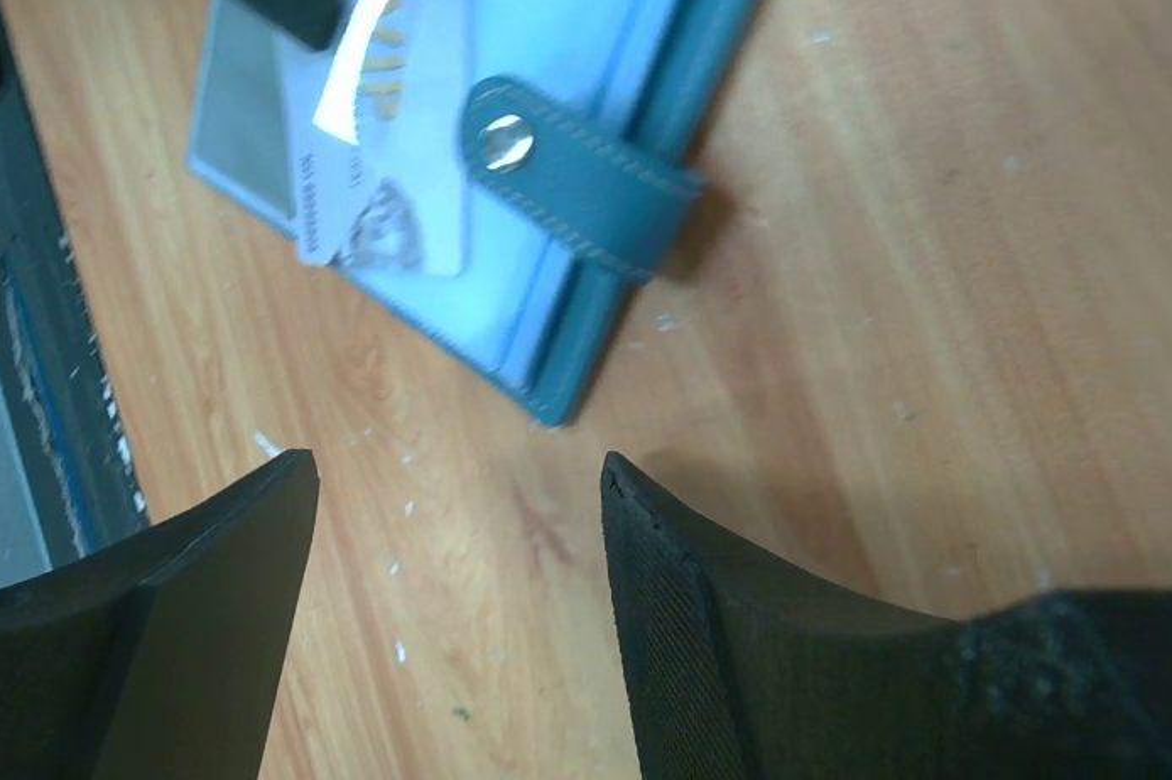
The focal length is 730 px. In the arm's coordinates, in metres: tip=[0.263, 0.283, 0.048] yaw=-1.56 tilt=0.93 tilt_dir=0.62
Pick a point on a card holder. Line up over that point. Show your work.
Card holder: at (581, 308)
Where the gripper would land: (530, 439)
Offset right in the picture ≈ 0.018 m
Offset up in the picture ≈ 0.032 m
Picture right, in the arm's axes = (cos(yaw), sin(yaw)) = (cos(-1.56), sin(-1.56)) = (0.011, -1.000)
Picture up, in the arm's axes = (-sin(yaw), cos(yaw)) = (1.000, 0.011)
Move = offset right * picture right + offset up * picture up = 0.018 * (0.011, -1.000) + 0.032 * (1.000, 0.011) = (0.032, -0.018) m
Goal = tip + move = (0.263, 0.283) + (0.032, -0.018) = (0.295, 0.265) m
Distance to move = sqrt(0.032^2 + (-0.018)^2) = 0.037 m
Already lined up (within 0.02 m)? 0.037 >= 0.02, so no
